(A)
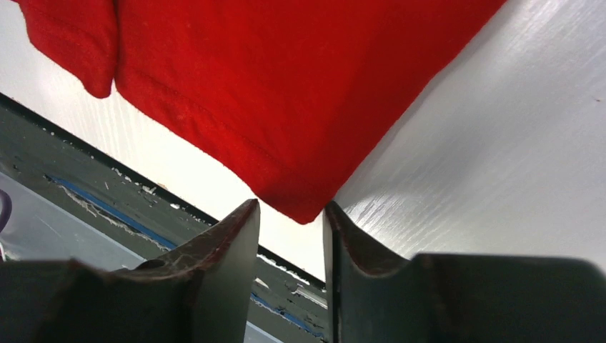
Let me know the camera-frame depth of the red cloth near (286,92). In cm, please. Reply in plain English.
The distance between the lens and the red cloth near (286,92) is 11.7 centimetres.
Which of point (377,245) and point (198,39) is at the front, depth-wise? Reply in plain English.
Out of point (377,245) and point (198,39), closest to the camera is point (377,245).
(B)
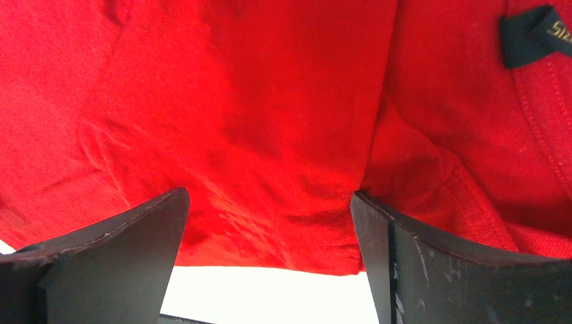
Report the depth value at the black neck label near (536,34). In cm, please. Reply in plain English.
The black neck label near (536,34) appears at a camera distance of 9.1 centimetres.
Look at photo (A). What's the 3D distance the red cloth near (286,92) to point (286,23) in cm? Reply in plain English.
Point (286,23) lies at a distance from the red cloth near (286,92) of about 2.5 centimetres.
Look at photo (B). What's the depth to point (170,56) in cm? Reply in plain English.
The range from the camera to point (170,56) is 13.6 centimetres.
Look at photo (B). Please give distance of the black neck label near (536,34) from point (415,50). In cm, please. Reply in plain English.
The Euclidean distance from the black neck label near (536,34) to point (415,50) measures 3.5 centimetres.
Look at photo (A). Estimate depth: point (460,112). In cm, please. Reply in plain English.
Along the camera's viewing axis, point (460,112) is 9.9 centimetres out.
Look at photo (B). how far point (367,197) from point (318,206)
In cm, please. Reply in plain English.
The 3D distance between point (367,197) and point (318,206) comes to 3.0 centimetres.
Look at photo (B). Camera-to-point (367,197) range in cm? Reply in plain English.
In camera coordinates, point (367,197) has a depth of 13.4 centimetres.
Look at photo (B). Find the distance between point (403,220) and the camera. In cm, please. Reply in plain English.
In camera coordinates, point (403,220) has a depth of 9.8 centimetres.
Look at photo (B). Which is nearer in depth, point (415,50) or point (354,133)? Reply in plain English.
Out of point (415,50) and point (354,133), closest to the camera is point (415,50).
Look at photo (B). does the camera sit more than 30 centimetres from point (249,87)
nope
